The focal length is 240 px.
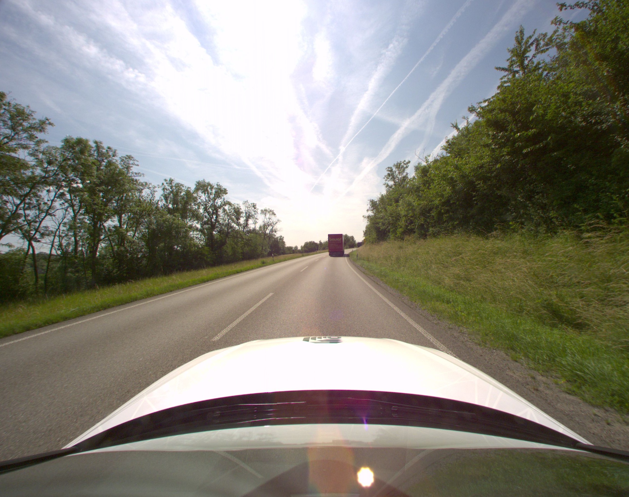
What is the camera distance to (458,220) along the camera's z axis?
42.0 feet

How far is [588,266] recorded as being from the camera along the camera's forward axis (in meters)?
4.89

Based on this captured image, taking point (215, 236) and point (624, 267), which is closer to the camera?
point (624, 267)

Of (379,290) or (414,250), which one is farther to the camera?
(414,250)

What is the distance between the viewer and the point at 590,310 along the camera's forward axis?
3815 millimetres

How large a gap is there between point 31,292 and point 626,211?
33.6 metres

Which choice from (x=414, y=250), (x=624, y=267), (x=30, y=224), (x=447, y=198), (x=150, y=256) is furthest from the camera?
(x=150, y=256)

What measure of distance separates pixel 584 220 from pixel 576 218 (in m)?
0.15

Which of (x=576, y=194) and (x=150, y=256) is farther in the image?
(x=150, y=256)

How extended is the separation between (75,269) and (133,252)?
5.54 meters

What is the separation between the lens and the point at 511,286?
5.35m

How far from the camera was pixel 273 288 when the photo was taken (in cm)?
925

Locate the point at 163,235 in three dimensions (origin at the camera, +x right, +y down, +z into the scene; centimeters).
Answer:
(-2170, -162, 3285)

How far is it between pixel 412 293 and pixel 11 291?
2886cm

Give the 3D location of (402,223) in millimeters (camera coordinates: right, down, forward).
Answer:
(7704, -2118, 21751)

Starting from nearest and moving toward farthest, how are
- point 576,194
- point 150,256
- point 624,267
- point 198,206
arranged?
point 624,267
point 576,194
point 150,256
point 198,206

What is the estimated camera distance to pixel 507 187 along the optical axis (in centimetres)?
917

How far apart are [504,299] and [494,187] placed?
6860 mm

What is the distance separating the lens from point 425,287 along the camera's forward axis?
782 cm

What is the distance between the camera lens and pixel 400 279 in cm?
1036

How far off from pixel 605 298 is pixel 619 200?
3.79 metres

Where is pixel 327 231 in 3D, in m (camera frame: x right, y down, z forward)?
(1.51, -2.63, 40.65)

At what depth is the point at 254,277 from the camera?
515 inches
